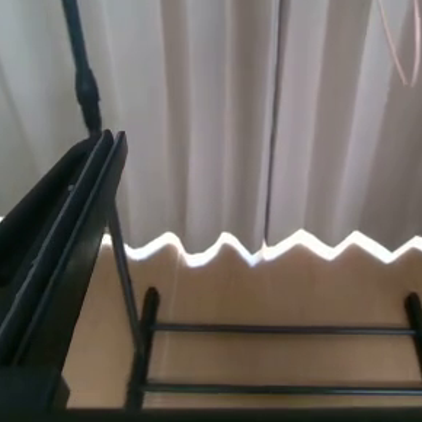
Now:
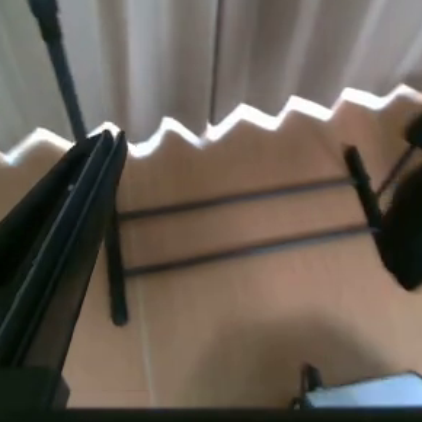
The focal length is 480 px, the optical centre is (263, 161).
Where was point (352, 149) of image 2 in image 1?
[413, 295]
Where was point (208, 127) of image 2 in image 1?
[264, 246]
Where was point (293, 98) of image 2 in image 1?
[355, 232]
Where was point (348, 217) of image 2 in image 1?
[402, 373]
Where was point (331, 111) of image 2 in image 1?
[394, 254]
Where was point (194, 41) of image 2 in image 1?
[252, 162]
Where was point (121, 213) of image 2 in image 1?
[159, 323]
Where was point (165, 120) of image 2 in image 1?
[223, 234]
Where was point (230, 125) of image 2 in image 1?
[286, 249]
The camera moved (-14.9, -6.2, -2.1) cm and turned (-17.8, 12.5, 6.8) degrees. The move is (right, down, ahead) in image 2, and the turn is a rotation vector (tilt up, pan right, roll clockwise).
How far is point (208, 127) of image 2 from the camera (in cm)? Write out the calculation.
Same point in image 1: (264, 246)
Lens distortion: small
Corrected for the turn = (264, 246) rotated by (17.8, -12.5, -6.8) degrees = (159, 101)
Parallax in x = 159 - 208 = -49 px
Pixels from centre = 159 - 263 = -104 px
Depth = (focal length * move right - pixels from centre * move ahead) / parallax = (480 * (-14.9) - (-104) * (-2.1)) / (-49) = (-7152 - 218.4) / (-49) = -7370.4 / (-49) = 150.4 cm
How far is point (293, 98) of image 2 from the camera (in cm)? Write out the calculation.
Same point in image 1: (355, 232)
Lens distortion: small
Corrected for the turn = (355, 232) rotated by (17.8, -12.5, -6.8) degrees = (248, 76)
Parallax in x = 248 - 293 = -45 px
Pixels from centre = 248 - 263 = -15 px
Depth = (focal length * move right - pixels from centre * move ahead) / parallax = (480 * (-14.9) - (-15) * (-2.1)) / (-45) = (-7152 - 31.5) / (-45) = -7183.5 / (-45) = 159.6 cm
